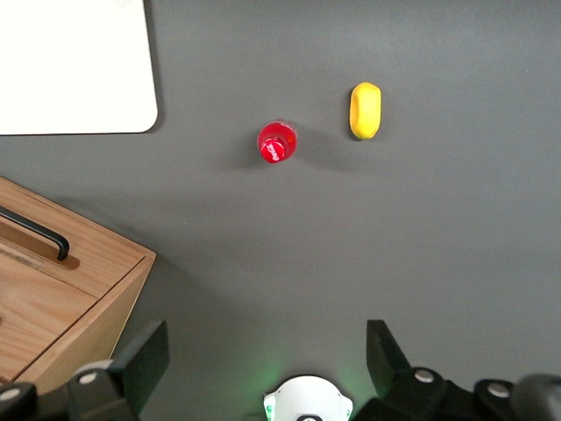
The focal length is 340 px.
1. How far away from the viewer does the surface at [9, 288] sit? (in meters)
Around 0.408 m.
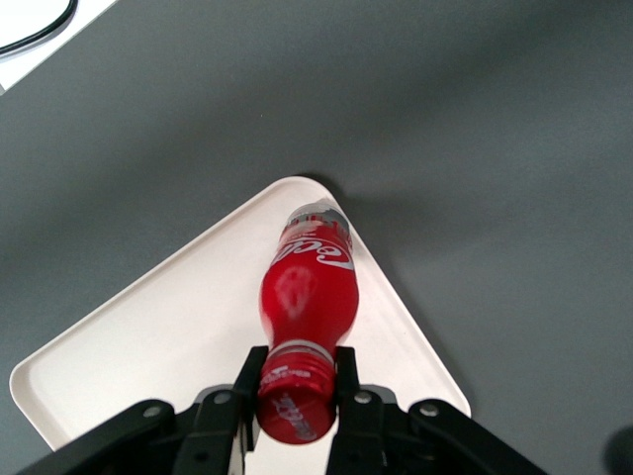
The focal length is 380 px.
2. How far away from the viewer does the surface at [175, 19] sit? (in meters)
Around 0.289 m.
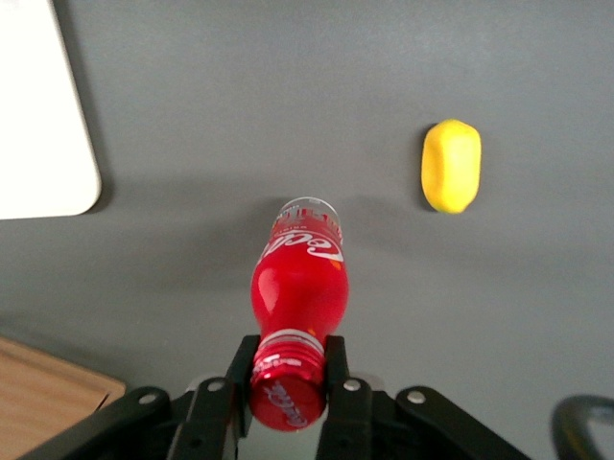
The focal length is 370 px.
3. How far away from the viewer does the surface at [81, 228] sit? (in meters)
Around 0.376 m.
